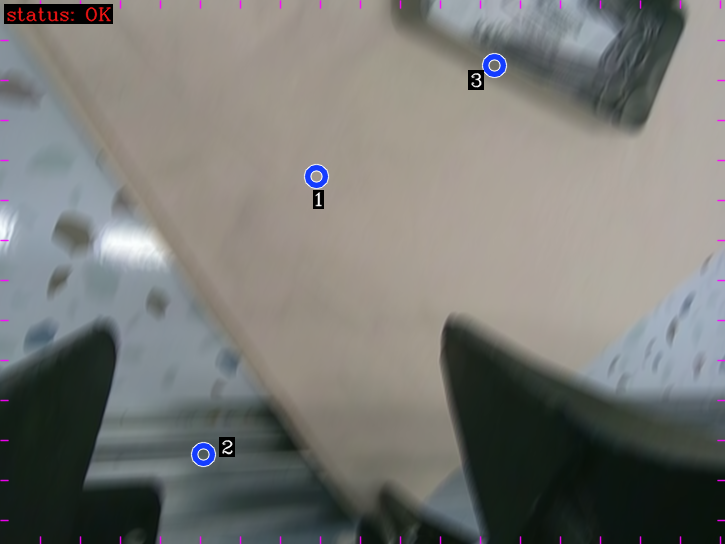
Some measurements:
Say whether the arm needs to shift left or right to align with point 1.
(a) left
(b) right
b
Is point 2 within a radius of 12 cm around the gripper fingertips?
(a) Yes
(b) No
b
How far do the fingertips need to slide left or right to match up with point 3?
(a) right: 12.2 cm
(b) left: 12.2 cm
a
